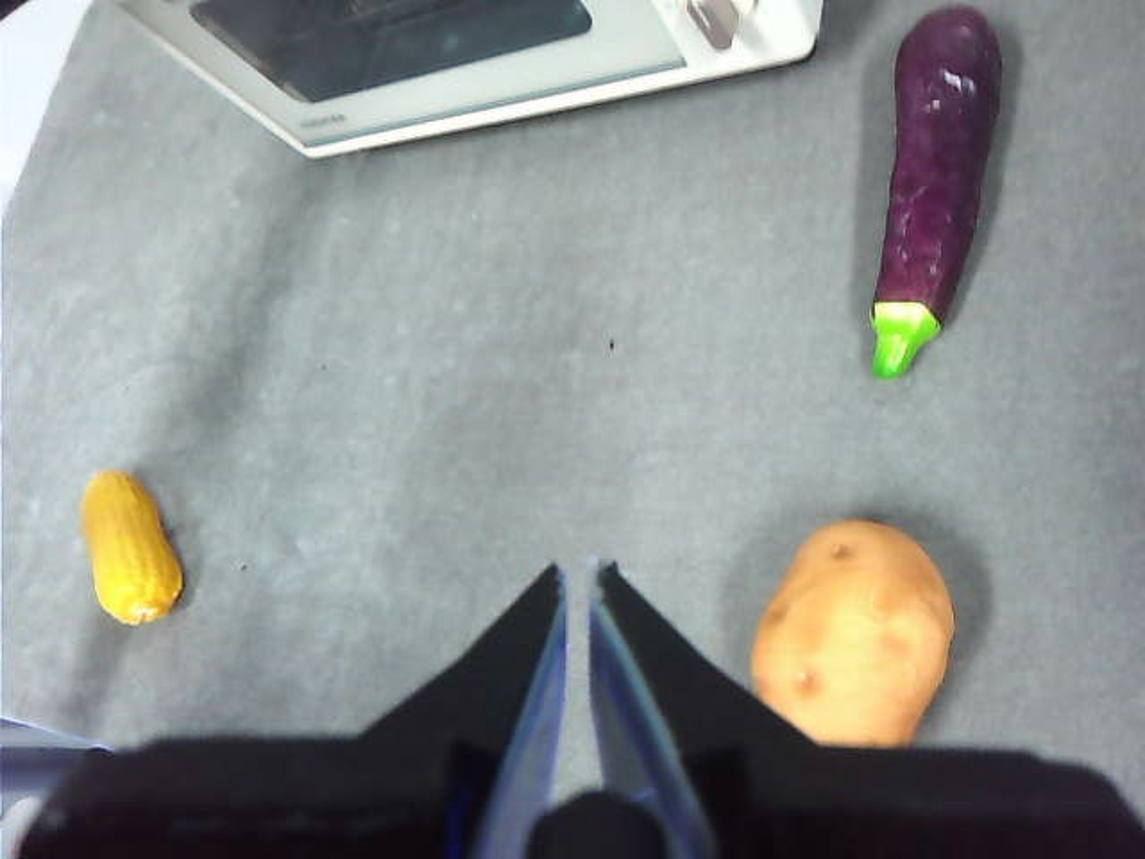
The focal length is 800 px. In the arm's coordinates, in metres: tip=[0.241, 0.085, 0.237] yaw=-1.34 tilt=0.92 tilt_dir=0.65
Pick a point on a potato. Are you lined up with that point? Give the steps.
Potato: at (854, 630)
Spot straight below the gripper: (821, 700)
Offset right in the image ≈ 0.014 m
Offset up in the image ≈ 0.021 m
Image right, in the arm's axes = (cos(yaw), sin(yaw)) = (cos(-1.34), sin(-1.34)) = (0.229, -0.973)
Image up, in the arm's axes = (-sin(yaw), cos(yaw)) = (0.973, 0.229)
Move = offset right * image right + offset up * image up = 0.014 * (0.229, -0.973) + 0.021 * (0.973, 0.229) = (0.024, -0.009) m
New position = tip + move = (0.241, 0.085) + (0.024, -0.009) = (0.265, 0.076) m
Length of the move = sqrt(0.024^2 + (-0.009)^2) = 0.026 m
Lined up (within 0.02 m)? 0.026 >= 0.02, so no
